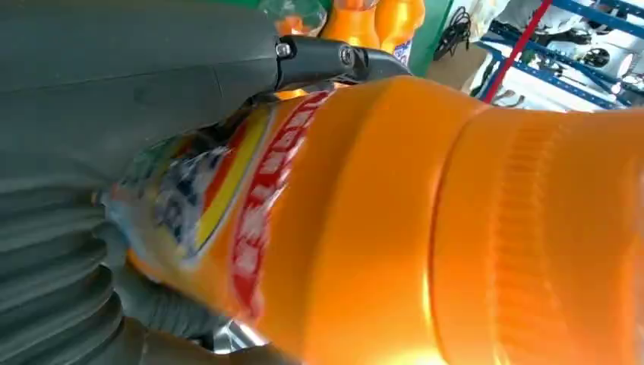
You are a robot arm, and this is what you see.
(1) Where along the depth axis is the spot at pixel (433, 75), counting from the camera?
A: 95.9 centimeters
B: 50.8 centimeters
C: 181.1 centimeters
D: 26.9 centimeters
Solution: A
